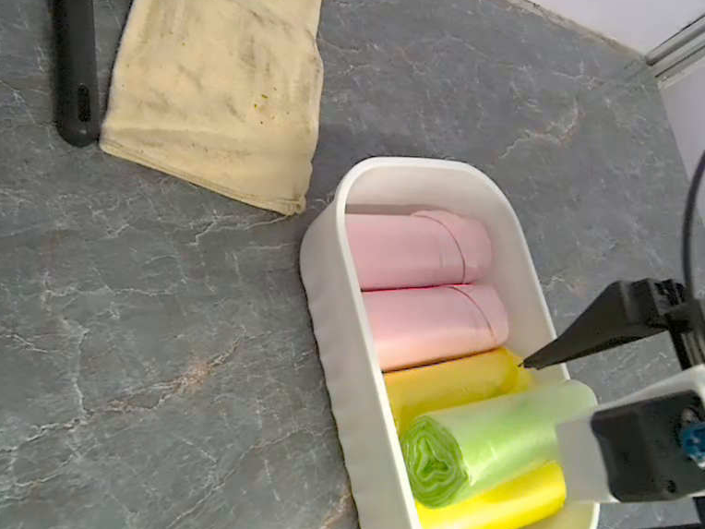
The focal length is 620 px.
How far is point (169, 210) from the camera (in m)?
0.363
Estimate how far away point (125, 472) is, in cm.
30.5
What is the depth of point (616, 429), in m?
0.230
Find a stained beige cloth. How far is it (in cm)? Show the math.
Pixel: (213, 107)
Endpoints: (130, 10), (322, 62)
Span in the image = √((322 − 130)² + (62 − 10)²) = 199 px
Actual span ≈ 13.7 cm
Distance = focal length × actual span ÷ span in the image = 620 × 13.7 ÷ 199 = 42.7 cm
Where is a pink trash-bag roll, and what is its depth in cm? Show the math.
Pixel: (441, 322)
Endpoints: (431, 287), (445, 359)
Span in the image = √((445 − 431)² + (359 − 287)²) = 73 px
Actual span ≈ 4.4 cm
Distance = focal length × actual span ÷ span in the image = 620 × 4.4 ÷ 73 = 37.4 cm
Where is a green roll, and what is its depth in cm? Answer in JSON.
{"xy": [471, 445], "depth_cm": 33.7}
